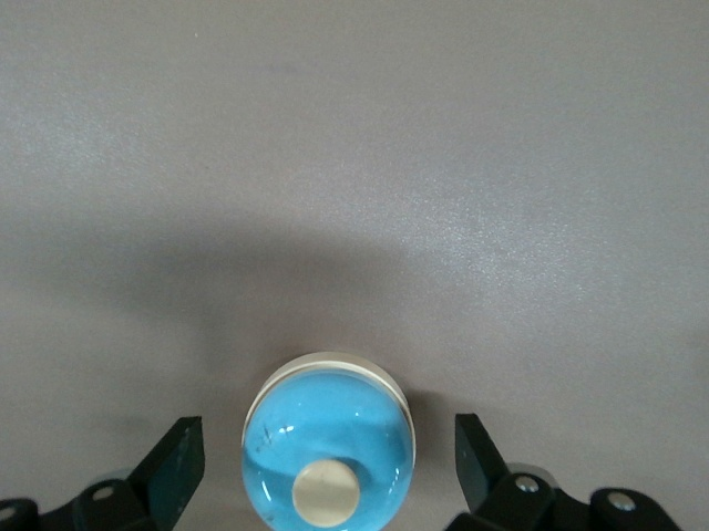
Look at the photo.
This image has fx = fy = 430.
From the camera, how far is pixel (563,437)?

16.1 centimetres

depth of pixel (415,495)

16.3 centimetres

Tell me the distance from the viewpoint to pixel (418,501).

16.3 centimetres

